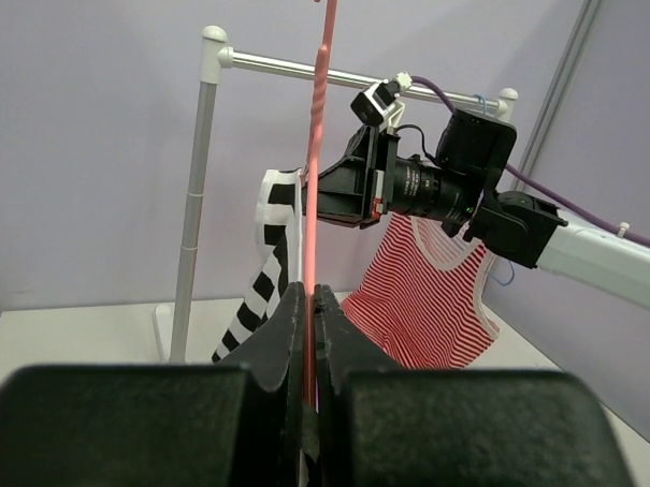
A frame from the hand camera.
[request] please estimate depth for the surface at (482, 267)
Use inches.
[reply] About 25.3 in.
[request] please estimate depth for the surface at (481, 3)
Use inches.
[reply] About 33.1 in.
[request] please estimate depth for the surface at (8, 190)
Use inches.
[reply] About 26.6 in.
